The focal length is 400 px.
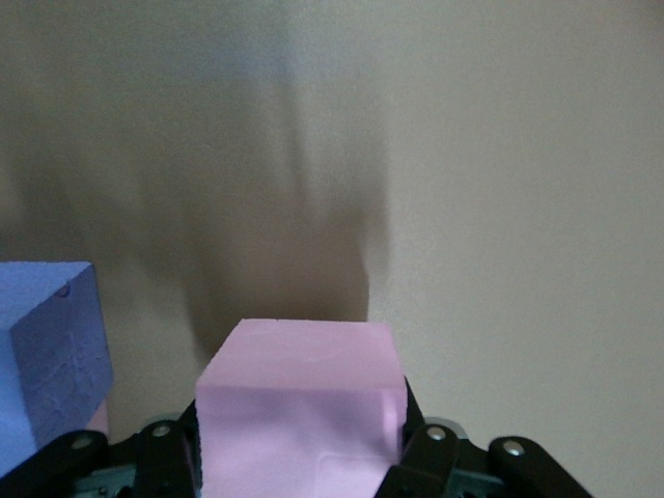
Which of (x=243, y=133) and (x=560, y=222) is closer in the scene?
(x=243, y=133)

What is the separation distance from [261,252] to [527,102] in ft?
0.438

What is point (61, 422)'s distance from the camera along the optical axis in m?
0.140

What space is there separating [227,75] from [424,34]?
0.263ft

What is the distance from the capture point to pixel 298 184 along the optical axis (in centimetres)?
17.1

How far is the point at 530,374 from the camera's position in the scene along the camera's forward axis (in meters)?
0.217

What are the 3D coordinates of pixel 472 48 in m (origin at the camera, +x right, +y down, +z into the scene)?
(0.057, -0.085, 0.165)

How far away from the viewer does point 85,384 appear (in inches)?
6.21

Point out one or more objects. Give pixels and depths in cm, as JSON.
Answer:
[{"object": "pink cube", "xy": [302, 409], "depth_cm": 11.7}]

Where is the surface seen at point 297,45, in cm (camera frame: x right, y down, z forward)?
(-1.5, -8.1, 15.6)

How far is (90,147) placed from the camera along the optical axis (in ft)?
0.513

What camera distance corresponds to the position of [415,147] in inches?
6.83

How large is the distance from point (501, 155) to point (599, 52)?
2.30 inches

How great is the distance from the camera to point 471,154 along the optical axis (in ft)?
0.583

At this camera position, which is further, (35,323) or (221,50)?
(221,50)

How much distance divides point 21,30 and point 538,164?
21.3 centimetres

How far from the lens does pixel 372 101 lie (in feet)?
0.543
